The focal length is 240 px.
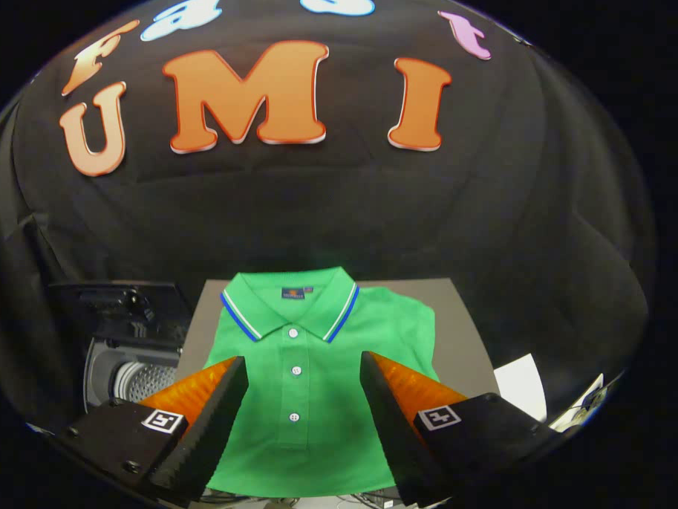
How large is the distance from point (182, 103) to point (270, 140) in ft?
0.79

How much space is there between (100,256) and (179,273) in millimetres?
374

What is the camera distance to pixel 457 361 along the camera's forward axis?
0.777 ft

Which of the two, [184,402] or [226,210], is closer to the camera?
[184,402]

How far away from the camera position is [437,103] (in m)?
0.43

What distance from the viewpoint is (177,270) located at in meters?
0.67

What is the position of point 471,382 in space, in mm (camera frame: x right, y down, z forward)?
(165, 169, 210)

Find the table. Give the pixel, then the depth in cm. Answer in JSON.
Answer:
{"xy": [462, 336], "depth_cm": 27.0}

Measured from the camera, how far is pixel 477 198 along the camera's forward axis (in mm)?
627

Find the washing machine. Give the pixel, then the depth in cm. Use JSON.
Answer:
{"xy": [131, 358], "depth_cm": 35.0}

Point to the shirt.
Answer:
[306, 388]

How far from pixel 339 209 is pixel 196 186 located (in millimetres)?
372

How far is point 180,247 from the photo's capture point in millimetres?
607

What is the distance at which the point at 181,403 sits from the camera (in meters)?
0.07

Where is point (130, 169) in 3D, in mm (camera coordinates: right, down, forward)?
(-536, -269, 405)

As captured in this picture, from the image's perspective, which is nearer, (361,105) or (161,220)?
(361,105)

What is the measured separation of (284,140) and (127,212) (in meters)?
0.53

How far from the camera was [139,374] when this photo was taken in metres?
0.35

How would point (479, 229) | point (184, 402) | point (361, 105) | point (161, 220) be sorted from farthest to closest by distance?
point (479, 229)
point (161, 220)
point (361, 105)
point (184, 402)

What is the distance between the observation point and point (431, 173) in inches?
22.14
